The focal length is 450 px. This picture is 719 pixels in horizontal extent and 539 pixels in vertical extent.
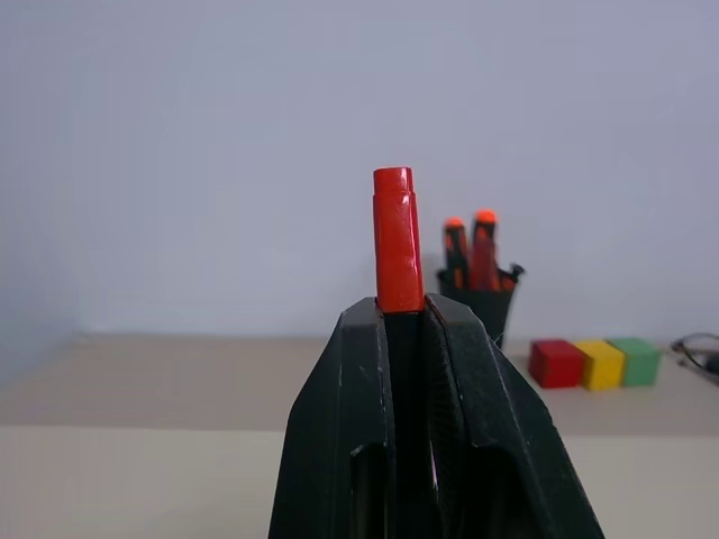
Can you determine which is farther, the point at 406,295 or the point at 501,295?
the point at 501,295

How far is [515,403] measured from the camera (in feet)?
0.208

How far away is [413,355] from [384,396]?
0.082ft

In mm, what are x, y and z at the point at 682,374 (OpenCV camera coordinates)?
(374, 119, 510)

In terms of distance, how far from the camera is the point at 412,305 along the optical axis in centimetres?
9.2

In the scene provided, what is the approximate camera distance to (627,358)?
0.480 meters

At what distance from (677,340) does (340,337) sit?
0.631 m

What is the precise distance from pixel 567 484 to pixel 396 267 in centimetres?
5.2

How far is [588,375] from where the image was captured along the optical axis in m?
0.481

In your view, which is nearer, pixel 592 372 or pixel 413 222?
pixel 413 222

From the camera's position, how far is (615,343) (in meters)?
0.501

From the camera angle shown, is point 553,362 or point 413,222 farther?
point 553,362

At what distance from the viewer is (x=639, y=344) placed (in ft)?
1.629

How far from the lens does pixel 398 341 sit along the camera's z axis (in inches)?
3.50

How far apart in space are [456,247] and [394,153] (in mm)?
139

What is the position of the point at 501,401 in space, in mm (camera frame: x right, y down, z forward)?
(20, 18, 63)

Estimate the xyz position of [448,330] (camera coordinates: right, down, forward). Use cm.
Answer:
(1.5, 1.0, 7.6)

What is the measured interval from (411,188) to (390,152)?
1.475ft

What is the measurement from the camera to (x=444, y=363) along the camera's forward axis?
0.232 feet

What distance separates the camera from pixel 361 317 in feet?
0.293
